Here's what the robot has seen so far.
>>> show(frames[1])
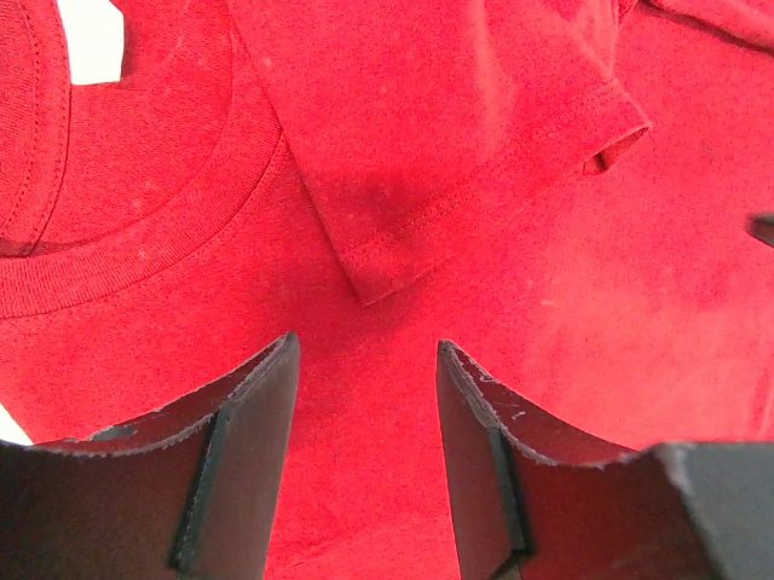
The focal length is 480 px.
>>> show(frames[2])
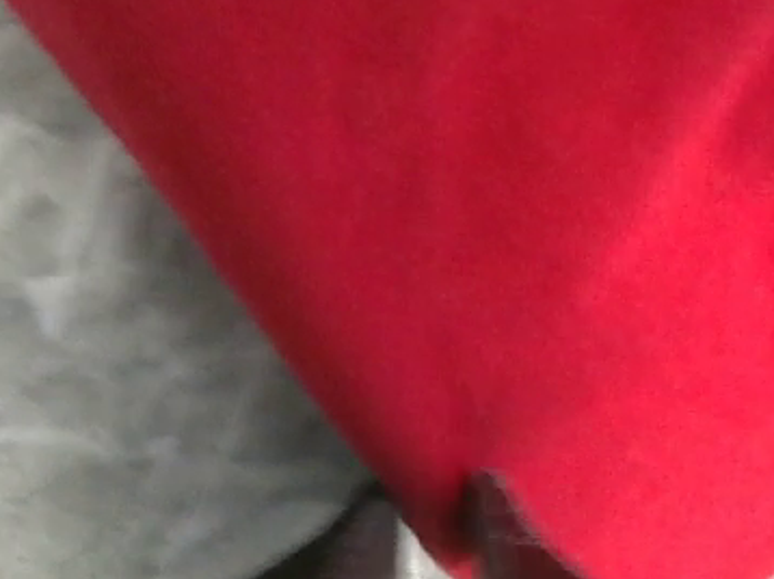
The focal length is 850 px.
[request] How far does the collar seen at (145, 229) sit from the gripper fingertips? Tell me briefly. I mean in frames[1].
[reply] Close to 9.0 cm.
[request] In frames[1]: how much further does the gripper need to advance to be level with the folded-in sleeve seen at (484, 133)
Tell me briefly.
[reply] About 9.3 cm, forward only.
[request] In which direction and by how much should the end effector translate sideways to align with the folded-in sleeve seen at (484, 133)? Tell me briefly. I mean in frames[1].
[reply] About 4.5 cm right.
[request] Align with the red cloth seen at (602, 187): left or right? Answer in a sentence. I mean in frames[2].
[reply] For the red cloth seen at (602, 187), it's right.
